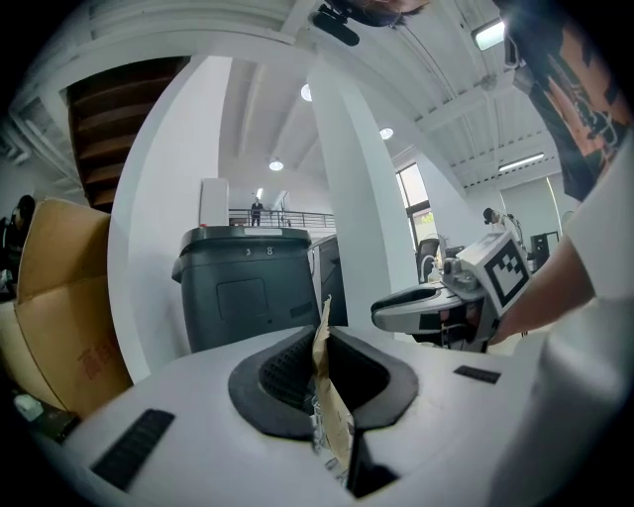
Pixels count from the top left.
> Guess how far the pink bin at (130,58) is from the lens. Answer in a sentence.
I don't see a pink bin.
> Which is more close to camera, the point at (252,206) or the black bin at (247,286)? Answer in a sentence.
The black bin at (247,286) sits closer.
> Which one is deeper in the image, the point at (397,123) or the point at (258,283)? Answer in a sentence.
The point at (397,123) is more distant.
